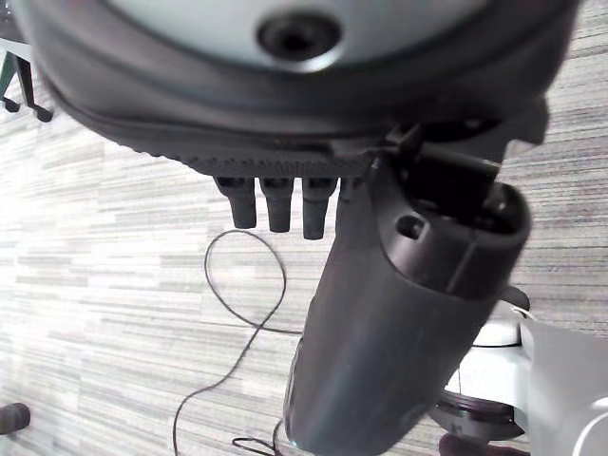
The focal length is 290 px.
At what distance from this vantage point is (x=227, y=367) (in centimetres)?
74.6

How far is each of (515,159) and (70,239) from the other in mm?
1373

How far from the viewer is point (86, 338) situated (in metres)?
0.955

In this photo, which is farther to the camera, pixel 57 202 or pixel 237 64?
pixel 57 202

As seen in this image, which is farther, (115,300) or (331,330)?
(115,300)

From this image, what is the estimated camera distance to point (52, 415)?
966 millimetres

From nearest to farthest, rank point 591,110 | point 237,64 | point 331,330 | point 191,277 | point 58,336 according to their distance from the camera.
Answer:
point 237,64, point 331,330, point 591,110, point 191,277, point 58,336

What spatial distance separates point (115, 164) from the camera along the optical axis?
101.1 cm

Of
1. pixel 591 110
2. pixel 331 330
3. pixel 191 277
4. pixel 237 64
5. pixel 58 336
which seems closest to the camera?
pixel 237 64

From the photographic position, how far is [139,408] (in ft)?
2.756

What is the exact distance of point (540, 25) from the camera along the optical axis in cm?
4.0

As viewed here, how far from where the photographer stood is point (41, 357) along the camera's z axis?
1026mm

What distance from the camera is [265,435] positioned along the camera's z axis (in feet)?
2.256

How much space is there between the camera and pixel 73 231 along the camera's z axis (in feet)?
3.458

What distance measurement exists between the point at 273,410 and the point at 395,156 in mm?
765

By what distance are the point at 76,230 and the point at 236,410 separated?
871mm

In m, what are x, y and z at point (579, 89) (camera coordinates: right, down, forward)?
(0.514, -0.277, 0.524)

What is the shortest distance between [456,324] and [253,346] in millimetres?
728

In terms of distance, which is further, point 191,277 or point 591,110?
point 191,277

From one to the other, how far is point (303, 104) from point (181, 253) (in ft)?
2.880

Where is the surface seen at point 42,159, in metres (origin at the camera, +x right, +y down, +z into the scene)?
(-1.103, -0.332, 1.196)

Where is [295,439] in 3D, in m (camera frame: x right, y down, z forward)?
(-0.004, 0.086, 0.122)

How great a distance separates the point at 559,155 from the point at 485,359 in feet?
1.616
